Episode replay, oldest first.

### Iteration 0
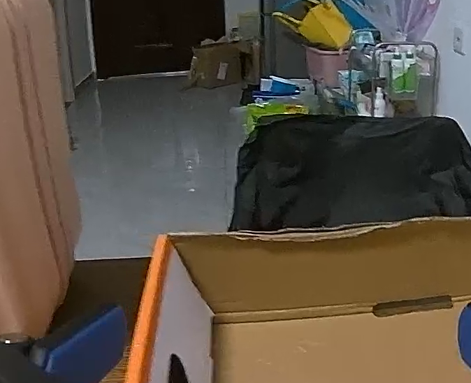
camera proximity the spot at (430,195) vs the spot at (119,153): The spot at (430,195)
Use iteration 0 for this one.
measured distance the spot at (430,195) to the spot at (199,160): 5.9 feet

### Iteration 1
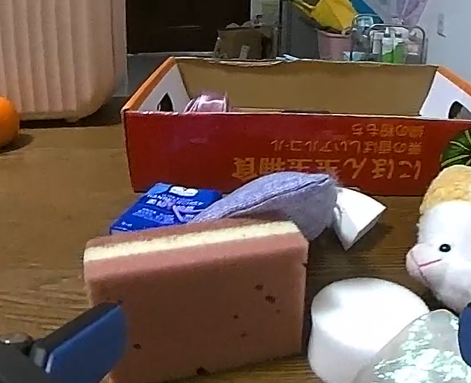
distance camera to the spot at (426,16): 6.5 feet
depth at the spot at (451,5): 5.6 feet
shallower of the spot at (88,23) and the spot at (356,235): The spot at (356,235)

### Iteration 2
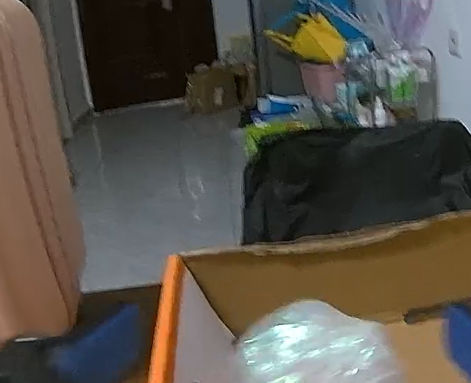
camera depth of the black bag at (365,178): 3.4 feet
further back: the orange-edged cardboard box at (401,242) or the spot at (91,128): The spot at (91,128)
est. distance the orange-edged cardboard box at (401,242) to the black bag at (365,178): 2.5 feet

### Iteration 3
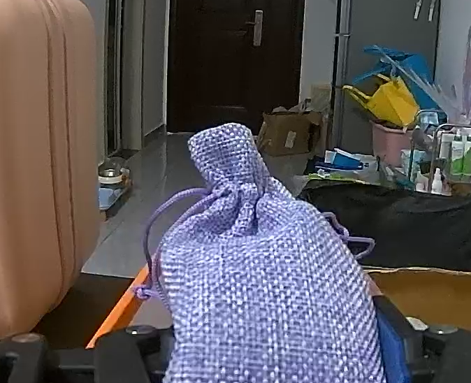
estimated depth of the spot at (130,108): 12.2 feet
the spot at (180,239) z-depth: 0.5 feet
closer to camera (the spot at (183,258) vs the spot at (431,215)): The spot at (183,258)
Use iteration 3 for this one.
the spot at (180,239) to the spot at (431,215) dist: 3.1 feet

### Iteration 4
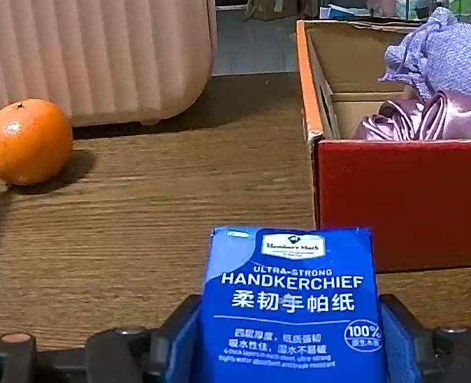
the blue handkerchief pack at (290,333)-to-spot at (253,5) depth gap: 12.6 feet
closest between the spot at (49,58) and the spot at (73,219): The spot at (73,219)
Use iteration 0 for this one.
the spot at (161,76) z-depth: 14.7 feet
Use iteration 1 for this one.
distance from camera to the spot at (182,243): 0.7 feet
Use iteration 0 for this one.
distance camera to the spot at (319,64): 8.1 feet
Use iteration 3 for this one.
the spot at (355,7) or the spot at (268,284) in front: The spot at (268,284)
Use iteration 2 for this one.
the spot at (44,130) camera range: 1.0 feet
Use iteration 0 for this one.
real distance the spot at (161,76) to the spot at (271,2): 6.6 feet
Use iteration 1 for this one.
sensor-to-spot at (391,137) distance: 1.3 feet
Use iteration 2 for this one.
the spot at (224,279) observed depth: 1.0 feet
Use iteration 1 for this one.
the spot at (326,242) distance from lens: 1.2 feet
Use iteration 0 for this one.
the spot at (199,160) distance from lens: 9.0 feet
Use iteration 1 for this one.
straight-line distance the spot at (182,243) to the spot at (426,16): 6.8 feet
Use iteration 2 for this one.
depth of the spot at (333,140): 3.5 feet
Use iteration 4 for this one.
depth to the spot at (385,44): 1.3 feet
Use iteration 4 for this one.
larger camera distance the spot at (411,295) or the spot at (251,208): The spot at (251,208)
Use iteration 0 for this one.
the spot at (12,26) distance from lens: 0.8 feet
